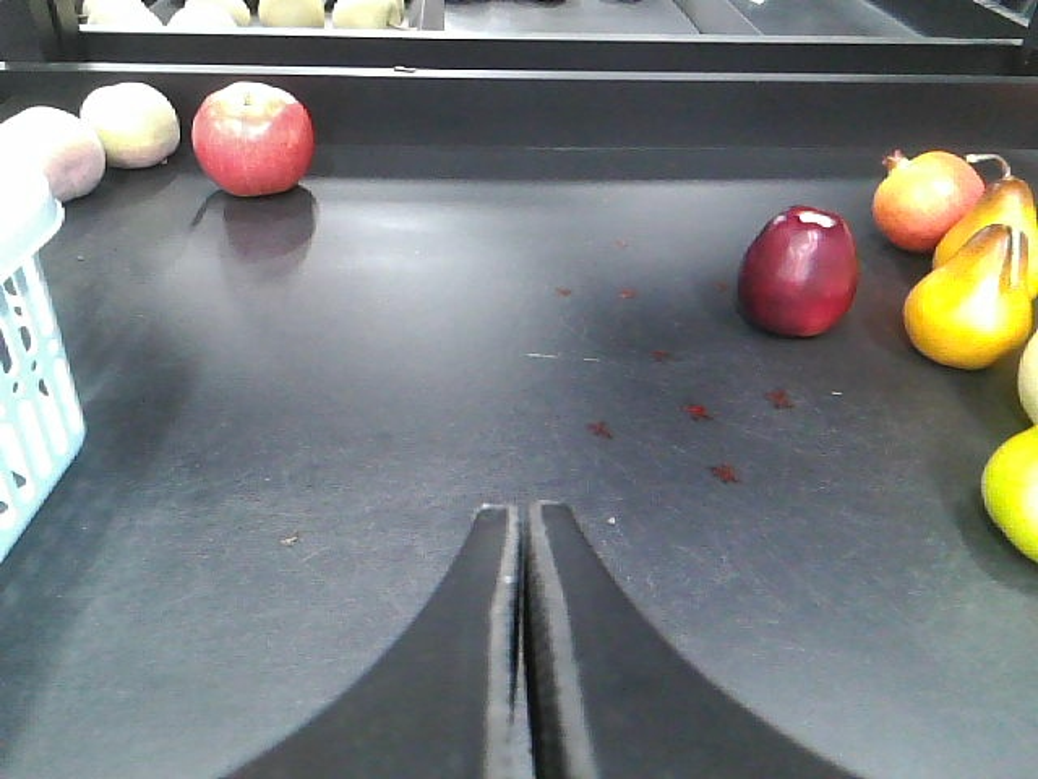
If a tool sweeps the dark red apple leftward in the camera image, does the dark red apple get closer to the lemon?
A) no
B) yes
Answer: A)
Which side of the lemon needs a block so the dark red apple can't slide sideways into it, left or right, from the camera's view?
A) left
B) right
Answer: A)
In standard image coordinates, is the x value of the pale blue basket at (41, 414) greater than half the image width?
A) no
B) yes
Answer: A)
